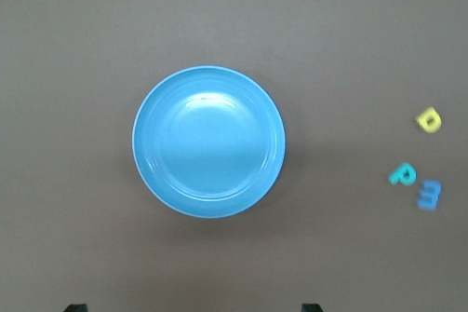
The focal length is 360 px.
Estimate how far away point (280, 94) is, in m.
0.470
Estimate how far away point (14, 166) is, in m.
0.506
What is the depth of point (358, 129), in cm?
47.6
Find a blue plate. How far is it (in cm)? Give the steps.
Pixel: (208, 128)
Edges: (132, 142), (284, 142)
Span in pixels = 284 - 132 = 152 px
Physical span ≈ 19.5 cm
Depth = focal length × physical span / span in pixels = 360 × 19.5 / 152 = 46.2 cm
